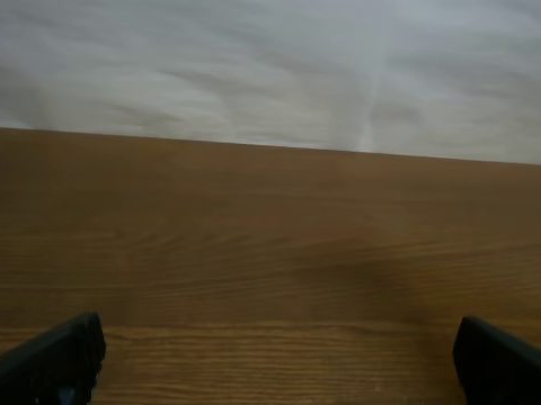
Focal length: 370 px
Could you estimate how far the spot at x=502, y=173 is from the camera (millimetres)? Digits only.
670

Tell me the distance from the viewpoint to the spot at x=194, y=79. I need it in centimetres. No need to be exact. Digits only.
57

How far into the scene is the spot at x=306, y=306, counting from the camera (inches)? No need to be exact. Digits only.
13

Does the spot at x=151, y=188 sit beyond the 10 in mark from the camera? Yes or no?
Yes.

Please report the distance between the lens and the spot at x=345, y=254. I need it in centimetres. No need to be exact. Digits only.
41

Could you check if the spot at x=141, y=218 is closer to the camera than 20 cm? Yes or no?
No.

